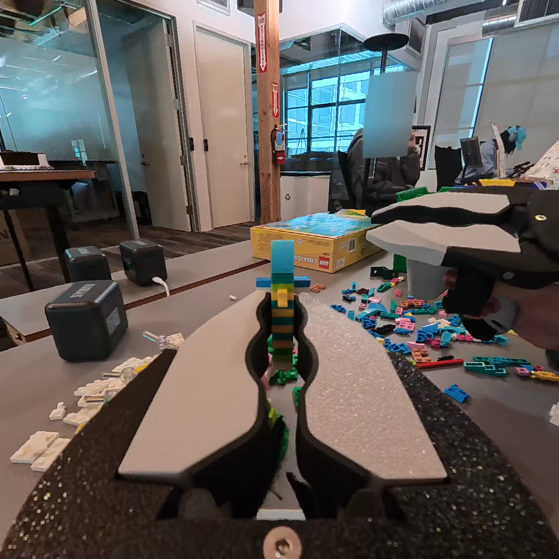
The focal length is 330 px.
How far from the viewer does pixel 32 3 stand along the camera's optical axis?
10.413 feet

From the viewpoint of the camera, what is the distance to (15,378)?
0.929 ft

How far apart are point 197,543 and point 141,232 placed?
5.25 metres

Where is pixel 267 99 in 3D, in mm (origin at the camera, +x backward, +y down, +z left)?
(-3668, -1820, 116)

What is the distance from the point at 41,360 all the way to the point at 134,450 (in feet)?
1.06

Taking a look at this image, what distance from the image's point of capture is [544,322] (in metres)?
0.23

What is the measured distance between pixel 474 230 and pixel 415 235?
1.44 inches

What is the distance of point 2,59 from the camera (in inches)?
119.23

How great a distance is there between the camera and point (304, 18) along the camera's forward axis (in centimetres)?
469.9

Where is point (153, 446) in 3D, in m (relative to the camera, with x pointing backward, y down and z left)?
(-0.064, 0.035, 0.026)

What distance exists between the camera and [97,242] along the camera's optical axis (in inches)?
150.84

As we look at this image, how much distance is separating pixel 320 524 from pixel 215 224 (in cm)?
521.6

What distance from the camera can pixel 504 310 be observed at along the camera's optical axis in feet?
0.80

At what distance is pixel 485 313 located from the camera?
243mm

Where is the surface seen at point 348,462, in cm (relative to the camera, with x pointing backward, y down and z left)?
(-6.1, 3.7, -1.4)

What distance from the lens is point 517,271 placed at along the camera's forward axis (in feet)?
0.62
